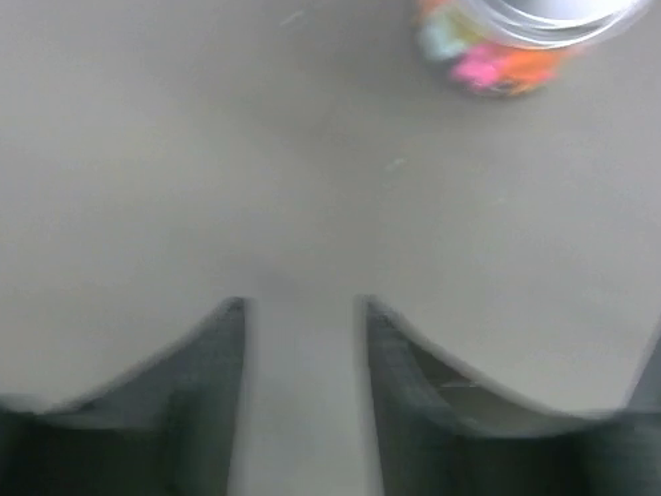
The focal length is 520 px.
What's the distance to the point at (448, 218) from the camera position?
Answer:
25.1 cm
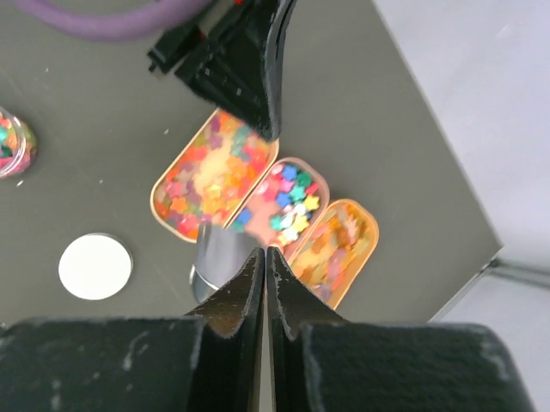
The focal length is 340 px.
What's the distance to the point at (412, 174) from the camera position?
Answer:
58.3 cm
